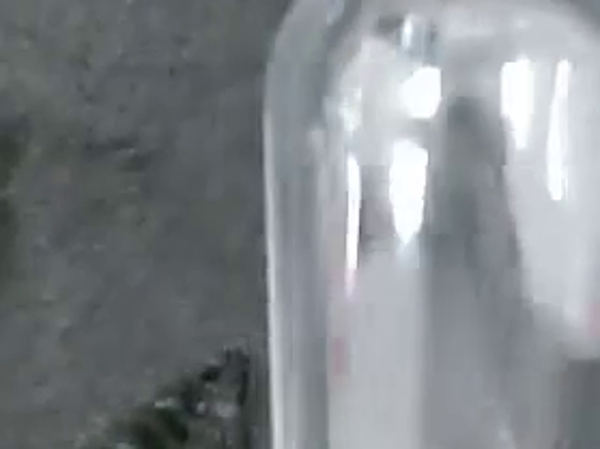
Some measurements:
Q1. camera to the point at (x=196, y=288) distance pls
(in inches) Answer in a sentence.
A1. The point at (x=196, y=288) sits 5.3 in from the camera.

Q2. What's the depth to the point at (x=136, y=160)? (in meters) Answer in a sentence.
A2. Measured from the camera, the point at (x=136, y=160) is 0.127 m away.

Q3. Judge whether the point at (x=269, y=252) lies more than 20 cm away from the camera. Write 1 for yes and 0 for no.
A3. 0

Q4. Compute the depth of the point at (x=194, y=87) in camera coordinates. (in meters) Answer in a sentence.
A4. Relative to the camera, the point at (x=194, y=87) sits at a depth of 0.123 m.

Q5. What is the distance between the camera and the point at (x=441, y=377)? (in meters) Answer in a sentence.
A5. The point at (x=441, y=377) lies at roughly 0.111 m from the camera.

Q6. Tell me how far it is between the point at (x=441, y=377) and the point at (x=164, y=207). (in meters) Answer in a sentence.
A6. The segment joining the point at (x=441, y=377) and the point at (x=164, y=207) has a length of 0.044 m.

